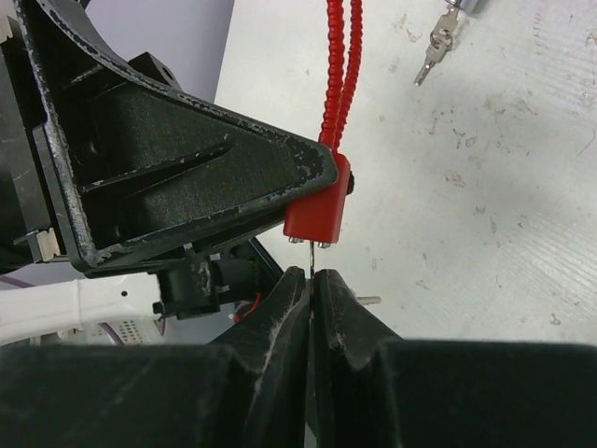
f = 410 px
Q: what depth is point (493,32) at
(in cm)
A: I'd estimate 29.6 cm.
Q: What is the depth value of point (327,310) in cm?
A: The depth is 9.9 cm.
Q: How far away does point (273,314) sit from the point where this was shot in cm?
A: The depth is 9.6 cm.
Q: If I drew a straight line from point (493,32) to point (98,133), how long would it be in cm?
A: Somewhere around 28.8 cm.
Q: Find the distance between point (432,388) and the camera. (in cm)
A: 3.1 cm, roughly.
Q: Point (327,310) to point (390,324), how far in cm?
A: Around 31.9 cm, point to point.
